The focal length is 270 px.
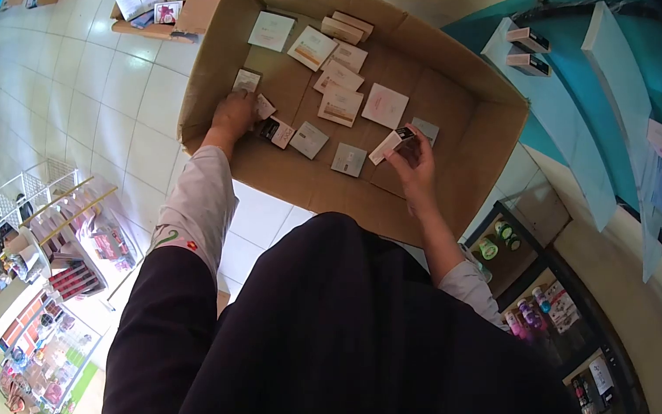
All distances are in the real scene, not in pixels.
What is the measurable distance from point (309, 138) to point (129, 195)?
3.957 feet

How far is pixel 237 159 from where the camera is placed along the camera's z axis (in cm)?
50.7

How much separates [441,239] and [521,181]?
1.08 m

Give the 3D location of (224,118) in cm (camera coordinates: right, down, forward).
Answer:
(-19.3, -16.7, 45.2)

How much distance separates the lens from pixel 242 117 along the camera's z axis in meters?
0.47

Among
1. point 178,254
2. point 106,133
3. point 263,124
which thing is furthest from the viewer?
point 106,133

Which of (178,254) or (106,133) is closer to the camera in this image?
(178,254)

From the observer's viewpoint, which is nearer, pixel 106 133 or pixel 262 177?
pixel 262 177

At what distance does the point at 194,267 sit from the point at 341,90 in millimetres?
444

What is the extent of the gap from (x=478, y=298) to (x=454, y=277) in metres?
0.05

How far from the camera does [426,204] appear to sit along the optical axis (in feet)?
1.21

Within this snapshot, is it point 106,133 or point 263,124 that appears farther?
point 106,133

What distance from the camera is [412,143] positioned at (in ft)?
1.38

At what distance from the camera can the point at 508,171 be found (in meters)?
1.08

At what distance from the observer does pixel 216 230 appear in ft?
1.07

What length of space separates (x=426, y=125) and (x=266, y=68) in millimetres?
375

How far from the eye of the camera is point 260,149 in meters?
0.56

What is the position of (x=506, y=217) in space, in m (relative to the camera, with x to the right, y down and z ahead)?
(0.813, 0.029, 1.051)

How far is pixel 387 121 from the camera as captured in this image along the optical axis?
0.55 metres

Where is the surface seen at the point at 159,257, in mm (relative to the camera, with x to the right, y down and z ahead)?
(-176, 49, 233)

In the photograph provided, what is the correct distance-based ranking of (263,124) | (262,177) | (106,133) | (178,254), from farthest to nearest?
1. (106,133)
2. (263,124)
3. (262,177)
4. (178,254)

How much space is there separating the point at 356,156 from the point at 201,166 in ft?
1.15

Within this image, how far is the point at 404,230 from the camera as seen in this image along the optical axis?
522 mm
